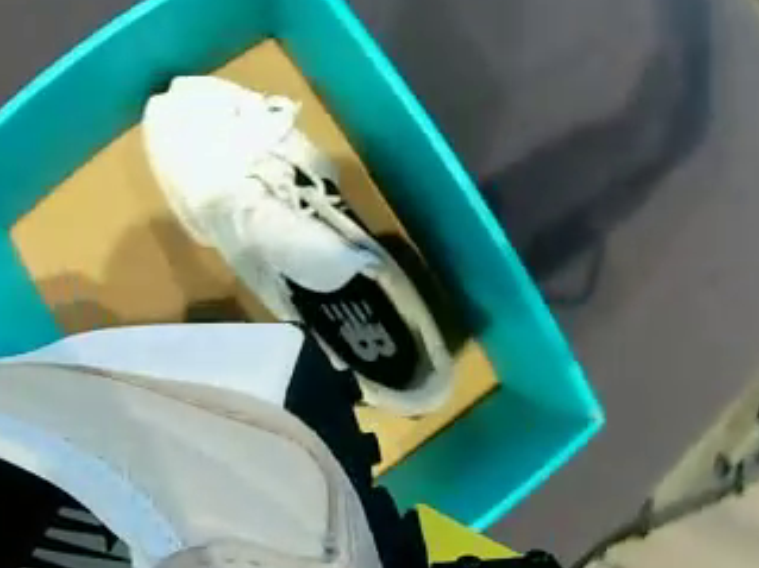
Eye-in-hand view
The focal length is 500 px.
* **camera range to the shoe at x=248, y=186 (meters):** 0.29
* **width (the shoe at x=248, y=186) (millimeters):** 77
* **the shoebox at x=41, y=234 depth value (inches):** 13
